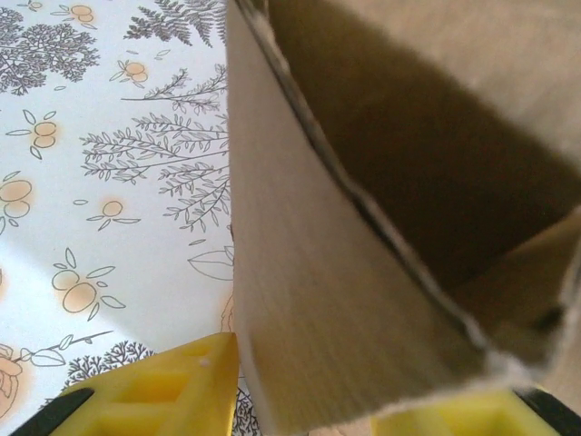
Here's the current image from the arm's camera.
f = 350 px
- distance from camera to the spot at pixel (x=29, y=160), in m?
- Approximately 0.17 meters.
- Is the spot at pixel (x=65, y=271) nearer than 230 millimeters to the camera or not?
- Yes
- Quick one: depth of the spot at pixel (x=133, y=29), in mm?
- 222 millimeters or so.
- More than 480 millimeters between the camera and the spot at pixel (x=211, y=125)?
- No
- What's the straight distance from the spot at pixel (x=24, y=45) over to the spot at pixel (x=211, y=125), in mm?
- I get 116 millimeters.
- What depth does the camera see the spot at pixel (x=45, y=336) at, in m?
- It's roughly 0.14 meters from the lens.
